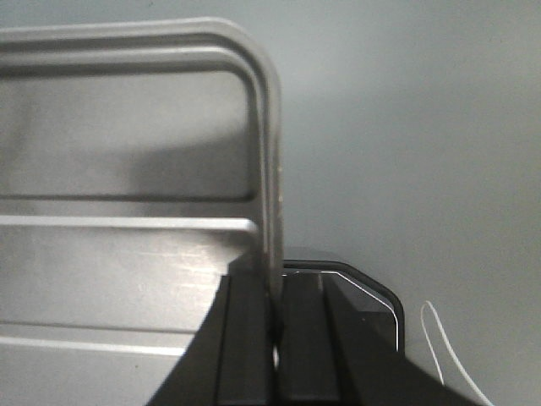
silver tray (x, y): column 126, row 245
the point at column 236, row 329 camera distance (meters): 0.090
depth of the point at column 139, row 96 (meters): 0.134
